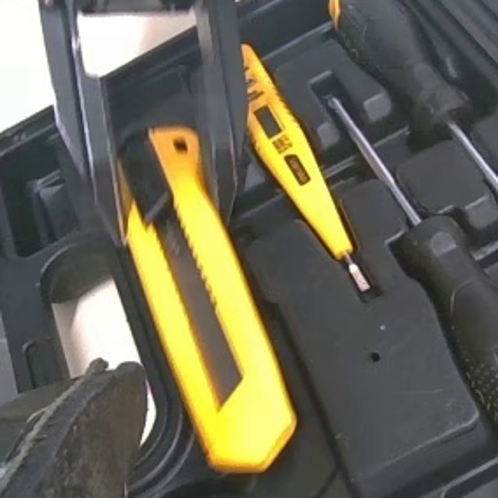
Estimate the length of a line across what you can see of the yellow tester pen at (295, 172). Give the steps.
Actual span ≈ 1.5 cm
Endpoints: (278, 182), (317, 162)
Apparent span = √((317 - 278)² + (182 - 162)²) = 44 px
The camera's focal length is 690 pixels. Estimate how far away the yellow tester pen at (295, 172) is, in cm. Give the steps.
Depth = focal length × actual span / apparent span = 690 × 1.5 / 44 = 23.5 cm
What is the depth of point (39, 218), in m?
0.270
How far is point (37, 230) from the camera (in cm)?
26.5
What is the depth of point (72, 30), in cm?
20.9
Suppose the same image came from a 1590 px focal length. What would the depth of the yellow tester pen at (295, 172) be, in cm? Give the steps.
Depth = focal length × actual span / apparent span = 1590 × 1.5 / 44 = 54.2 cm
